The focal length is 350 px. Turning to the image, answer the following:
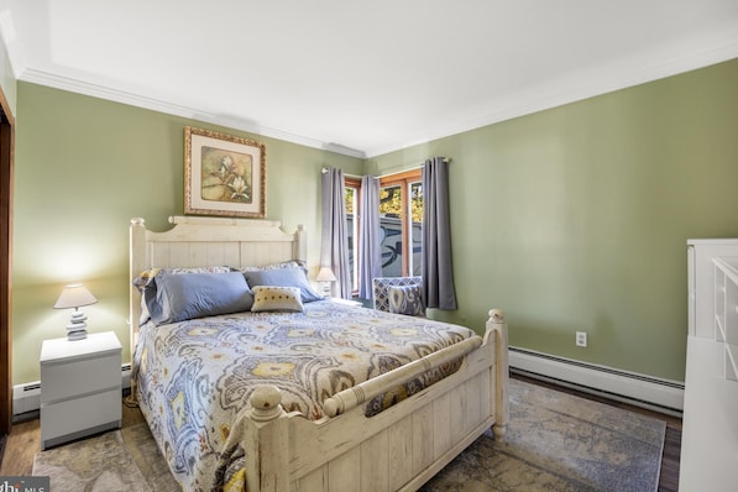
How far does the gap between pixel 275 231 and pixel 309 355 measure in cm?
221

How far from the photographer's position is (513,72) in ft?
8.64

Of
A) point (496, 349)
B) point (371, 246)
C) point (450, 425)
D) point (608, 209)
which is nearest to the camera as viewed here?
point (450, 425)

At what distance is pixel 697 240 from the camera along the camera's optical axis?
2217 millimetres

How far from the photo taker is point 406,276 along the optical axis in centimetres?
439

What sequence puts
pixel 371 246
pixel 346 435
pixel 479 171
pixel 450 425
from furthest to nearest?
pixel 371 246
pixel 479 171
pixel 450 425
pixel 346 435

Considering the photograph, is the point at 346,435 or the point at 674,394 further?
the point at 674,394

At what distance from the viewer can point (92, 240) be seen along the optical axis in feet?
8.70

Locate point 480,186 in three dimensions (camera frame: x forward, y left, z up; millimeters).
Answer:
(3515, -1103, 600)

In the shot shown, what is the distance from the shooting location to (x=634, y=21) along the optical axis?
6.76ft

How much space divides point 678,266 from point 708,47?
1438 mm

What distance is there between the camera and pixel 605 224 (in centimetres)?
278

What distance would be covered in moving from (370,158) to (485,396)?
3325mm

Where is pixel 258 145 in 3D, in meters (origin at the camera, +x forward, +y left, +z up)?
(3.54, 1.13, 1.03)

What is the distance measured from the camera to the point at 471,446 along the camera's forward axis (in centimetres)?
210

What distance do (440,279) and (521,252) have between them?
2.73ft

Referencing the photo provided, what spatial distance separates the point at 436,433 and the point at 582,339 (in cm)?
181

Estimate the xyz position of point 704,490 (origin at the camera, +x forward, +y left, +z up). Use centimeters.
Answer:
(76, -70, -51)

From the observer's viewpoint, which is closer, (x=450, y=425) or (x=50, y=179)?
(x=450, y=425)

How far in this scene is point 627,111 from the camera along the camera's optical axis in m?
2.66

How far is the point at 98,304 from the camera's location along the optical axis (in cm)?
269

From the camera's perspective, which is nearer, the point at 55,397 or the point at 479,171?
the point at 55,397

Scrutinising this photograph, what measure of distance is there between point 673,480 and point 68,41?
420cm
